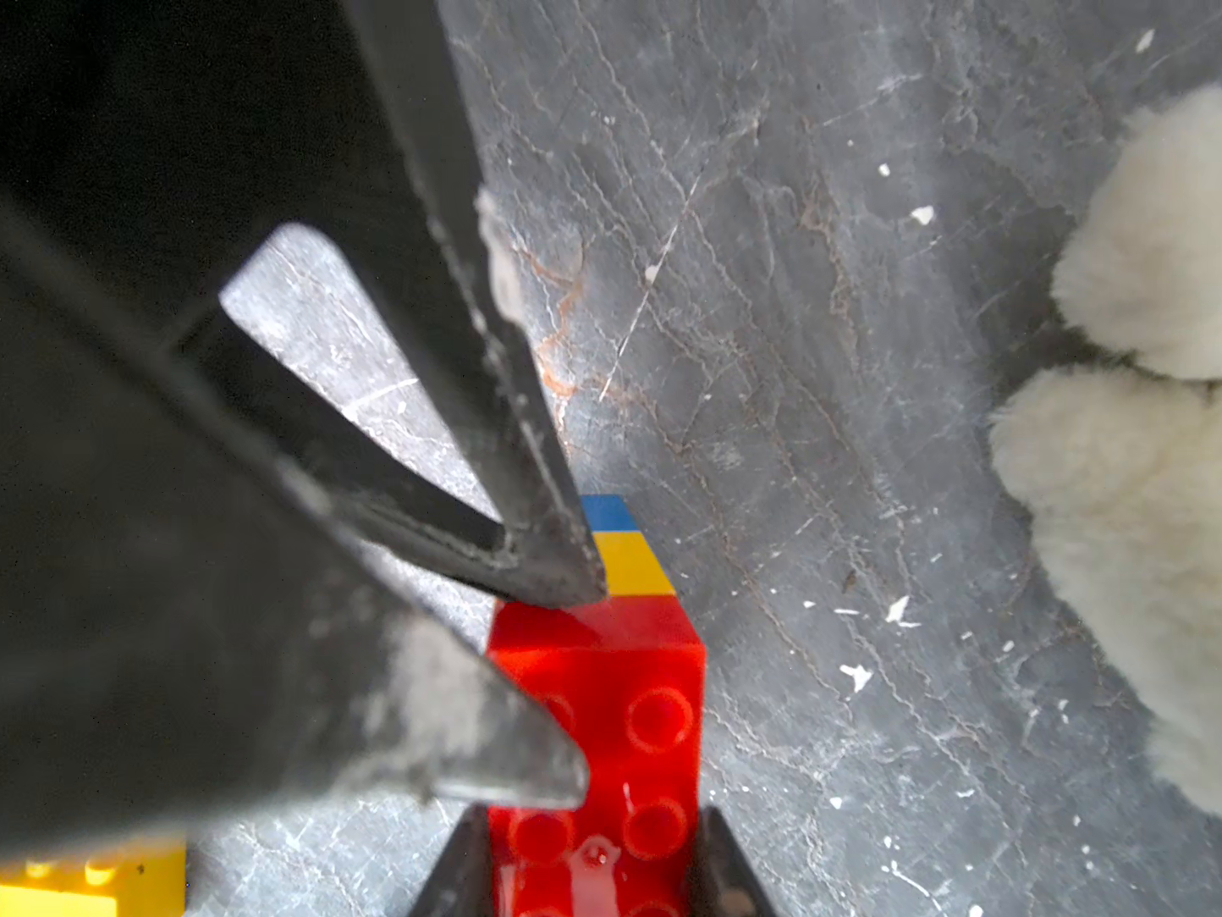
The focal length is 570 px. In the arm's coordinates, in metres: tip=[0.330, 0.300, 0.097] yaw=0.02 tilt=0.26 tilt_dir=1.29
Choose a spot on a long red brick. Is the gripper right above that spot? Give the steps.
Long red brick: at (602, 704)
Spot straight below the gripper: (605, 833)
Error right in the picture ≈ -0.001 m
Error up in the picture ≈ 0.029 m
Picture right, in the arm's axes = (cos(yaw), sin(yaw)) = (cos(0.02), sin(0.02)) = (1.000, 0.020)
Picture up, in the arm's axes = (-sin(yaw), cos(yaw)) = (-0.020, 1.000)
Move = error right · picture right + error up · picture up = -0.001 · (1.000, 0.020) + 0.029 · (-0.020, 1.000) = (-0.002, 0.029) m
Goal = tip + move = (0.330, 0.300) + (-0.002, 0.029) = (0.328, 0.329) m
Length of the move = √((-0.002)² + 0.029²) = 0.029 m
Lined up (within 0.02 m)? 0.029 ≥ 0.02, so no
